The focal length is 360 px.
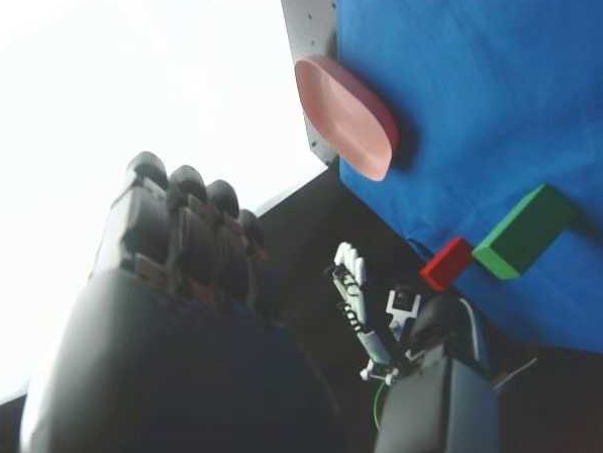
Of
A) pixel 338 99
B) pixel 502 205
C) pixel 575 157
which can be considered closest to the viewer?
pixel 575 157

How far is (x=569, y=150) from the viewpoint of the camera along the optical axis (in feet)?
0.58

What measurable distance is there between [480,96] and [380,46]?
0.08 meters

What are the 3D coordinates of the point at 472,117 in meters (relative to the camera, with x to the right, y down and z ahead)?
(0.105, -0.067, 0.219)

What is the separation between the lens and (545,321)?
13.37 inches

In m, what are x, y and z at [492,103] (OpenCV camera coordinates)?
(0.107, -0.069, 0.197)

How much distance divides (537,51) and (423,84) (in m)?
0.08

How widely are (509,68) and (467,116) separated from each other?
0.05m

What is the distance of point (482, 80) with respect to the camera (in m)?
0.19

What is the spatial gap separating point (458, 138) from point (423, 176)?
0.270 feet

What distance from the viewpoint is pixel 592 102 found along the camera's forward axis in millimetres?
151

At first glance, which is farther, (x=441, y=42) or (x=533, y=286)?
(x=533, y=286)

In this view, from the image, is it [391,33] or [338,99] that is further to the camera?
[338,99]

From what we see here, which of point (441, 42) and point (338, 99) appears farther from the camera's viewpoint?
point (338, 99)

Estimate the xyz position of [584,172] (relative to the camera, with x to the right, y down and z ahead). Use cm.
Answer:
(14.7, -2.9, 17.8)

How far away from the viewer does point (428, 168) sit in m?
0.31

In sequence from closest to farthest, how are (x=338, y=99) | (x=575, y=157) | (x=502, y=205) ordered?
(x=575, y=157) → (x=502, y=205) → (x=338, y=99)

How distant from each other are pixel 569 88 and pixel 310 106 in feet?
0.86

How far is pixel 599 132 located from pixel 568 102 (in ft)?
0.06

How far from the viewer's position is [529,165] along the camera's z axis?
0.21 m

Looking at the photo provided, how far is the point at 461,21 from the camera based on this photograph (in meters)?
0.18

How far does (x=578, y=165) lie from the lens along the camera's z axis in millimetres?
178

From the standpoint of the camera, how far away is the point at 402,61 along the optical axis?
0.776ft
